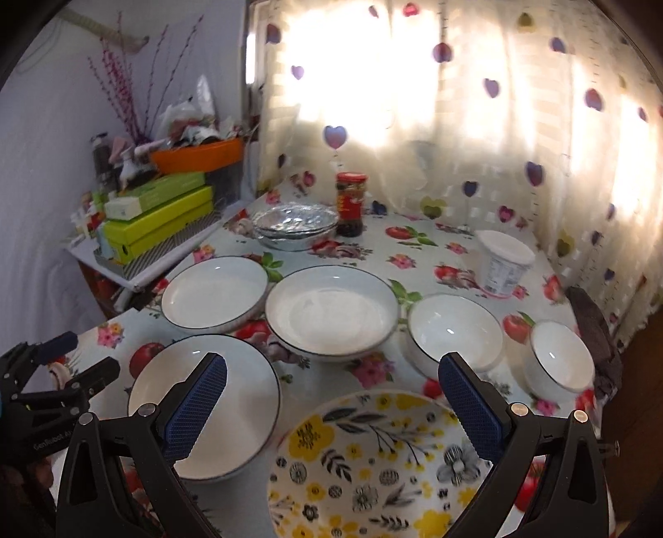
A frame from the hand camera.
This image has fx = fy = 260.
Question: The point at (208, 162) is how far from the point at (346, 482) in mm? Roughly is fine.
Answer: 735

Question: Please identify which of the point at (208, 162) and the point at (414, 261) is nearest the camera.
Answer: point at (414, 261)

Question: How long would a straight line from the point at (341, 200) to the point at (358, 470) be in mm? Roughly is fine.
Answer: 476

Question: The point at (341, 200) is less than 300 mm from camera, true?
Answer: nope

